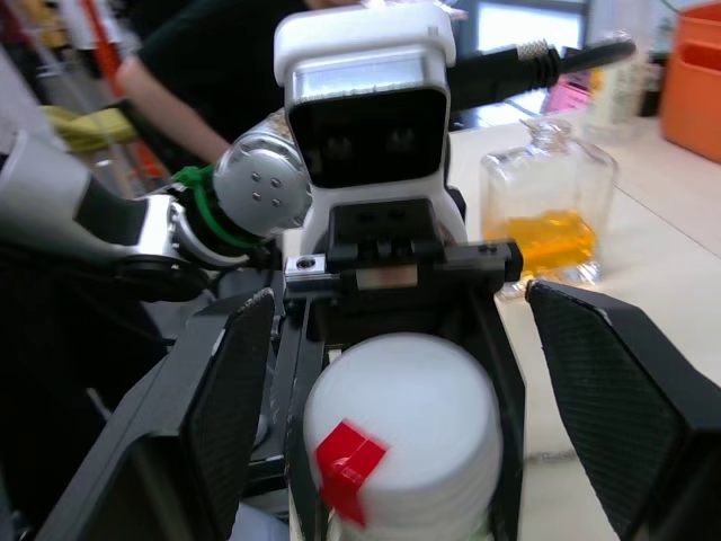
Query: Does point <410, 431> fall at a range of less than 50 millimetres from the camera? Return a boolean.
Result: false
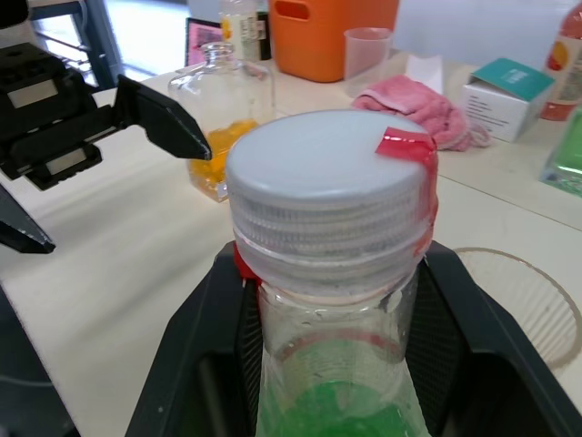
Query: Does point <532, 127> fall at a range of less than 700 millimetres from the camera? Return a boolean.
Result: true
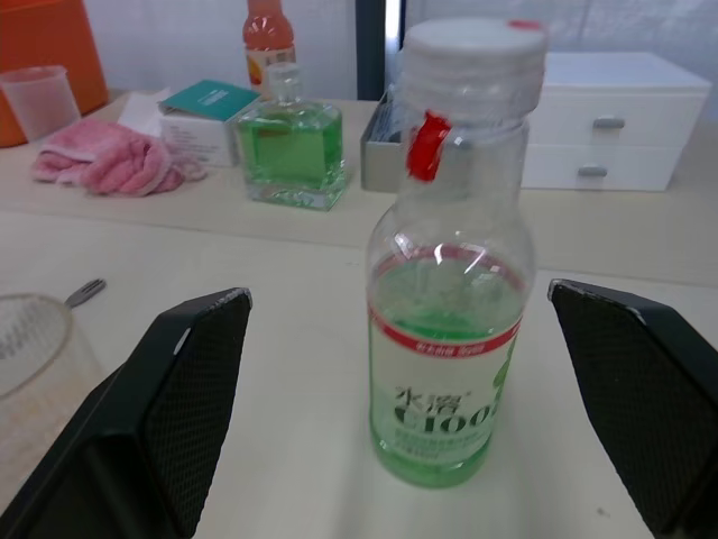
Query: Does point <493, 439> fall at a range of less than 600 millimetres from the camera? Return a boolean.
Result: true
